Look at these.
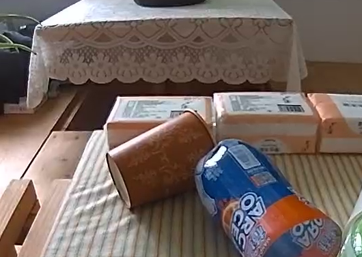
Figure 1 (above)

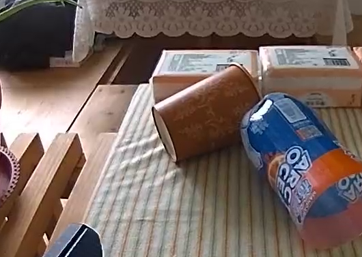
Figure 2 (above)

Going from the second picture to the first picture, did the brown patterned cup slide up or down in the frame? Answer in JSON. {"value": "down"}
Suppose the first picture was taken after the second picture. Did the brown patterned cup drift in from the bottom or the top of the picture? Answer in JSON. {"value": "the top"}
